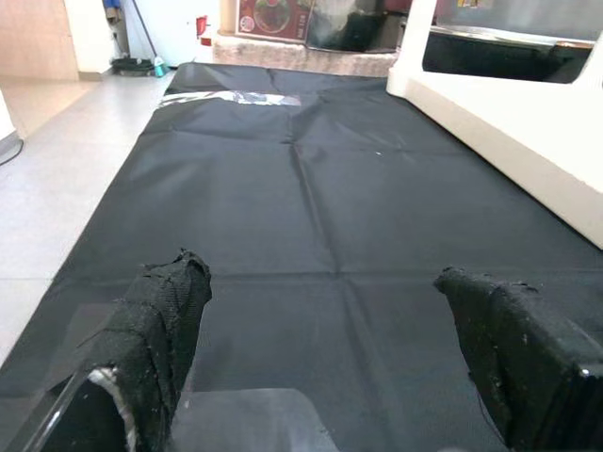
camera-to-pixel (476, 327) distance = 87 mm
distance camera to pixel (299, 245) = 247 mm
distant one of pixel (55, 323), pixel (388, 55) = Pixel (388, 55)
